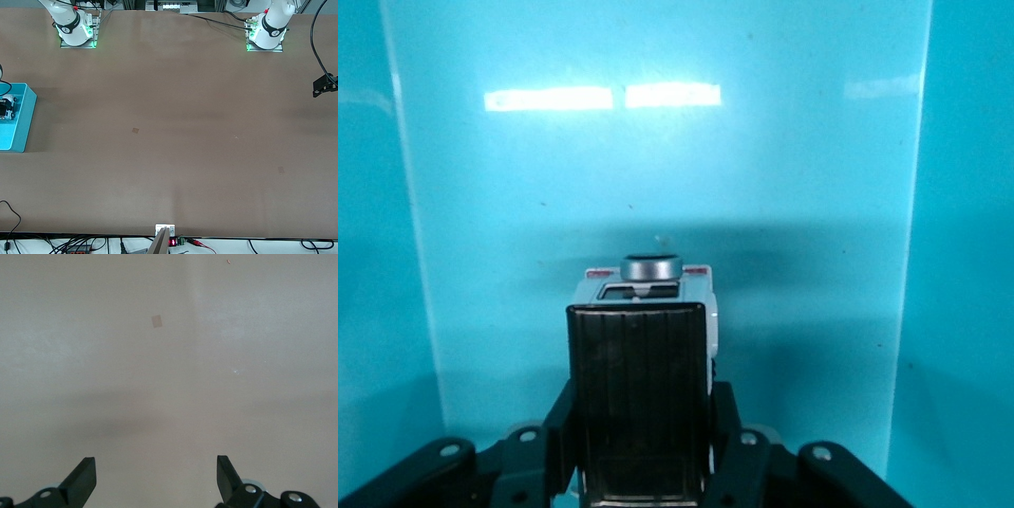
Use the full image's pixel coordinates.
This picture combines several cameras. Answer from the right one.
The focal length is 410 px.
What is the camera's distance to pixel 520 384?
194mm

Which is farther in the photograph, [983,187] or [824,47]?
[824,47]

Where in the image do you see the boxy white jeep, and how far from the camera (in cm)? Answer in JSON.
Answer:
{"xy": [645, 316], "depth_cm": 12.3}

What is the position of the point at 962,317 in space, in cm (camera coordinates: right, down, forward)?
(10.8, 2.4, 15.4)

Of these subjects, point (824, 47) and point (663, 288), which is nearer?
point (663, 288)

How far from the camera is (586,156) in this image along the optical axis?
17.4cm

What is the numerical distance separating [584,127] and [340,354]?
0.122 m

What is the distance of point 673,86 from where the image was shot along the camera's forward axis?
0.556 feet

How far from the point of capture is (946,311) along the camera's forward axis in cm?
16.3

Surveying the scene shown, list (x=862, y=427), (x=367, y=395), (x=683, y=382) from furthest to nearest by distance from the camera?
(x=862, y=427) > (x=367, y=395) > (x=683, y=382)

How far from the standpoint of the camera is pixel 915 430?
7.19 inches

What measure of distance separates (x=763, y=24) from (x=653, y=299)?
0.402 feet

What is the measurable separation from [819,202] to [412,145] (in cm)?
17.6

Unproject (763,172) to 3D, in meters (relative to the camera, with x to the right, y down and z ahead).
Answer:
(0.037, -0.036, 0.177)

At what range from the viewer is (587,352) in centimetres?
12.5

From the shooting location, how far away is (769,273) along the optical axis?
18.6 centimetres

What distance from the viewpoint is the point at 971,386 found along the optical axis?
15.0 centimetres

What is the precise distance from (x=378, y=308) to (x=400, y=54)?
0.337 ft
